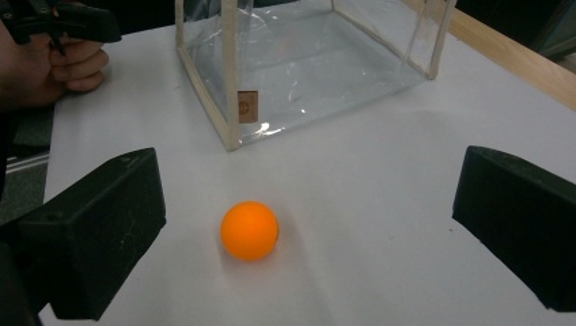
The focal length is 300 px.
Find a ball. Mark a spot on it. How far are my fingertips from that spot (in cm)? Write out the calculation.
Where the fingertips would meet: at (310, 180), depth ≈ 11.2 cm
Ball: at (247, 228), depth ≈ 18.8 cm
Ahead = object depth - fingertip depth = 18.8 - 11.2 = 7.6 cm
Right of the fingertips ≈ -3.4 cm
Down from the fingertips ≈ 3.6 cm
Straight-line distance = sqrt(ahead^2 + right^2 + down^2) = sqrt(7.6^2 + (-3.4)^2 + 3.6^2) = 9.1 cm
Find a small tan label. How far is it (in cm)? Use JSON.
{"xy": [247, 107], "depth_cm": 25.5}
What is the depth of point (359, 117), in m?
0.302
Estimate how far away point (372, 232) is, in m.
0.221
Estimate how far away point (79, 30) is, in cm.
23.1
